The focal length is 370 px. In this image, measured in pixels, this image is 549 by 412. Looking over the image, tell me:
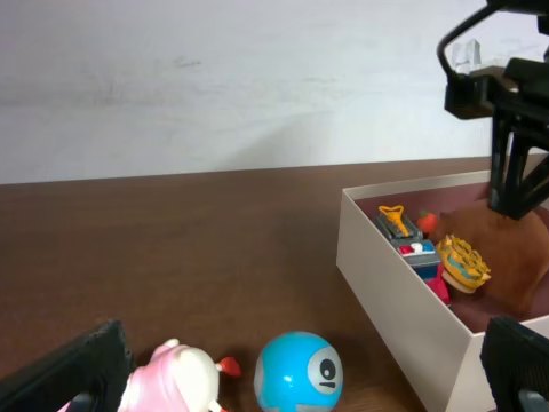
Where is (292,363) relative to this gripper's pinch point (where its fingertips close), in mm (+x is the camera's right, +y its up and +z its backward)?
(3, -63, -133)

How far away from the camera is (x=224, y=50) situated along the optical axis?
1.781 feet

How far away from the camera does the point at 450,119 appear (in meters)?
0.633

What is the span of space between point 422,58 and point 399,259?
442 millimetres

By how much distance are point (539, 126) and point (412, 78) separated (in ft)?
1.259

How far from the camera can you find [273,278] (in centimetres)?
38.4

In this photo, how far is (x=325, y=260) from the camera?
408 millimetres

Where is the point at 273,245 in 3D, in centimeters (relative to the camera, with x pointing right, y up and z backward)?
(0.0, -4.6, -43.6)

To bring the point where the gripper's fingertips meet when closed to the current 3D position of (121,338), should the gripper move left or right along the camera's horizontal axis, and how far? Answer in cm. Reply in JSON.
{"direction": "left", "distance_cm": 4.7}

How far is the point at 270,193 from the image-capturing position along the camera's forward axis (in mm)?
552

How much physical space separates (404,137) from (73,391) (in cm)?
64.4

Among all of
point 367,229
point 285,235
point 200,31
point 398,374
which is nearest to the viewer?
point 398,374

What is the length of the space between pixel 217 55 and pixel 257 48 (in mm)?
59

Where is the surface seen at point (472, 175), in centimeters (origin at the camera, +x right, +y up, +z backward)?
(22.0, 3.4, -39.2)

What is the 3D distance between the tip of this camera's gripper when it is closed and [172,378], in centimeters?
17.3

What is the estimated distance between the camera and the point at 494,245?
318 mm

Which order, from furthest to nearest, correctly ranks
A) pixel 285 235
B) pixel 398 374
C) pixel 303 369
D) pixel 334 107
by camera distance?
pixel 334 107 > pixel 285 235 > pixel 398 374 > pixel 303 369

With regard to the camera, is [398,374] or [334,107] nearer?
[398,374]

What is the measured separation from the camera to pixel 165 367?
24.0 centimetres

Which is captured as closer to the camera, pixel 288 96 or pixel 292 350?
pixel 292 350

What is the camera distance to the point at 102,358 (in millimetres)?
87

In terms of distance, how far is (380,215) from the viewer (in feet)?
1.126

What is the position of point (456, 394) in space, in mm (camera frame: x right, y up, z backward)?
(115, -119, -223)

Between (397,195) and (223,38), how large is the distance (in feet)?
1.121

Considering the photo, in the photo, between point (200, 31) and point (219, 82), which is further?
point (219, 82)

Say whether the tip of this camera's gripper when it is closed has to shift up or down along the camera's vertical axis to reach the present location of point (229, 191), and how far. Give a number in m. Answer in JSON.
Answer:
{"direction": "up", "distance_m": 0.055}

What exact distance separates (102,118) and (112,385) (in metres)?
0.550
